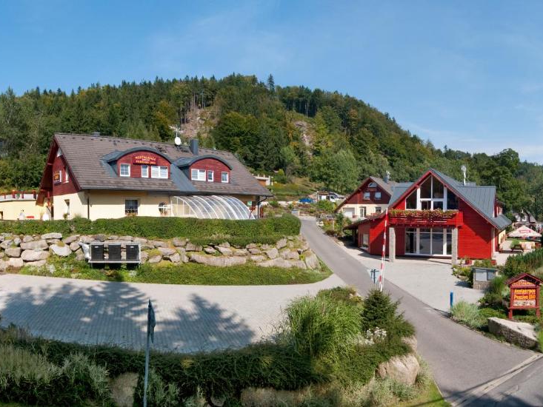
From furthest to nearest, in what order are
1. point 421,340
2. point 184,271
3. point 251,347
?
point 184,271 > point 421,340 > point 251,347

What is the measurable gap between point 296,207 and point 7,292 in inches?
1725

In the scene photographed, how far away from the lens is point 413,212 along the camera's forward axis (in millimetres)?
31152

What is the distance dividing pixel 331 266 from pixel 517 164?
57.0 metres

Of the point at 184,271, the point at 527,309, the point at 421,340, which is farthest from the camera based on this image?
the point at 184,271

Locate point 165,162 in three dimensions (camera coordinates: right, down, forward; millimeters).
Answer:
(-6588, -2579, 28281)

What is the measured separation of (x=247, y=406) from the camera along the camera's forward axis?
8.90 meters

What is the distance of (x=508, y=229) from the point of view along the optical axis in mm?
54023

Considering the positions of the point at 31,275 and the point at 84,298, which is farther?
the point at 31,275

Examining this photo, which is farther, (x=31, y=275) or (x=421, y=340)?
(x=31, y=275)

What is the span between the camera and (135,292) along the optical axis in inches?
690

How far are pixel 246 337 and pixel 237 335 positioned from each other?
1.08 ft

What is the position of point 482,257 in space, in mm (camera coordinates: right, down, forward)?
(15232, 3882, 30494)

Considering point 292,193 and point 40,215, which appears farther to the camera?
point 292,193

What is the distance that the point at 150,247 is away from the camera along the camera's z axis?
2152 cm

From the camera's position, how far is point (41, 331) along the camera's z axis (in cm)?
1197

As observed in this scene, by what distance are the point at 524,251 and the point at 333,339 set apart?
34.3 metres

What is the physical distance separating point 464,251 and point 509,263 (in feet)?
30.1

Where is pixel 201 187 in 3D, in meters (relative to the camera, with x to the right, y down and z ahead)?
(-4.62, -1.06, 29.75)

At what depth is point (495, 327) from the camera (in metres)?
14.9

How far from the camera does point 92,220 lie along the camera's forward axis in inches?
869

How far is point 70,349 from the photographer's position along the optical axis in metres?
9.16

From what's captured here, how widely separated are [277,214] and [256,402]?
120 feet
